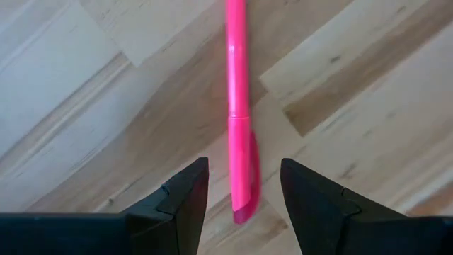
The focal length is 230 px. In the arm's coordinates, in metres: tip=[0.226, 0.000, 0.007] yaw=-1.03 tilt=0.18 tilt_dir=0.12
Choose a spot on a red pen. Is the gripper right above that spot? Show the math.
Red pen: pixel (241, 134)
Where the gripper would land: (244, 158)
Gap right in the image ≈ -0.003 m
Gap up in the image ≈ 0.013 m
Image right, in the arm's axes = (cos(yaw), sin(yaw)) = (cos(-1.03), sin(-1.03)) = (0.515, -0.857)
Image up, in the arm's axes = (-sin(yaw), cos(yaw)) = (0.857, 0.515)
Move = gap right · image right + gap up · image up = -0.003 · (0.515, -0.857) + 0.013 · (0.857, 0.515) = (0.010, 0.009) m
Goal = tip + move = (0.226, 0.000) + (0.010, 0.009) = (0.236, 0.009) m
Length of the move = √(0.010² + 0.009²) = 0.013 m
Lined up (within 0.02 m)? 0.013 < 0.02, so yes
